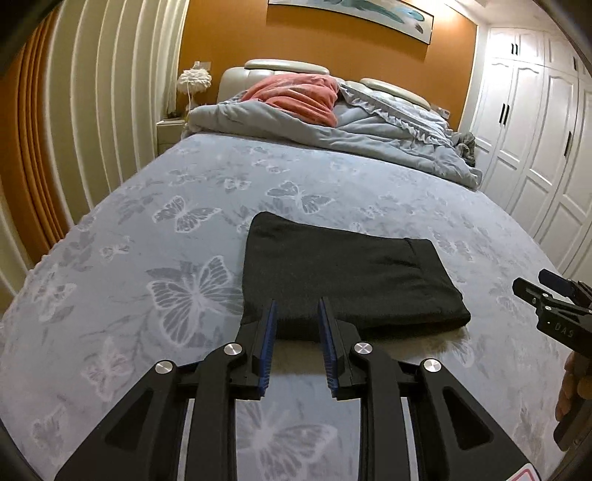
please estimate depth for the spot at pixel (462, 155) The depth is 160.7 centimeters.
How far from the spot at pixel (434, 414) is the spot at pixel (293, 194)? About 50.9 centimeters, straight-line.
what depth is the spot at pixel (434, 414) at Roughly 4.4 centimeters.
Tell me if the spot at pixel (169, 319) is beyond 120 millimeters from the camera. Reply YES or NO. YES
